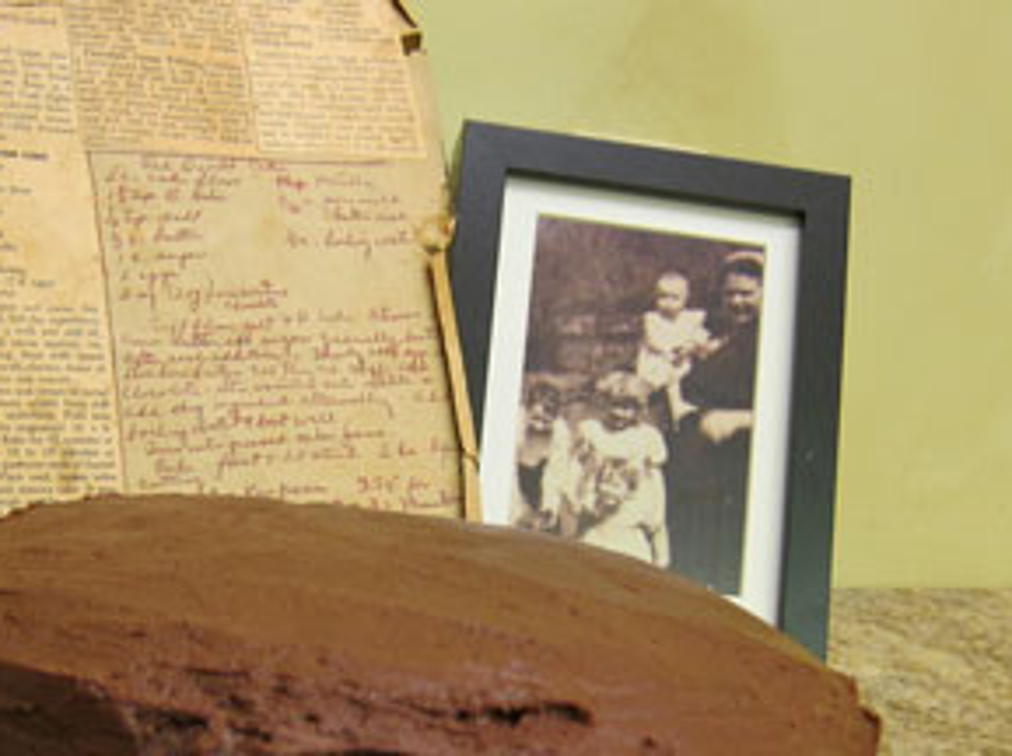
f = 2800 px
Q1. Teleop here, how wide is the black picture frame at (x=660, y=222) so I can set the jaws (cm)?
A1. 15.4 centimeters.

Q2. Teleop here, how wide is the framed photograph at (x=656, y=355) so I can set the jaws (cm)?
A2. 14.0 centimeters.

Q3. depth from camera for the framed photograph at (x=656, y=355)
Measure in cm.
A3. 93.3 centimeters.

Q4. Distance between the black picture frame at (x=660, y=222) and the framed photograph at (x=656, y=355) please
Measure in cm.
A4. 4.4 centimeters.

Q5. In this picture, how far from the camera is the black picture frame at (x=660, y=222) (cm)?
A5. 93.1 centimeters.

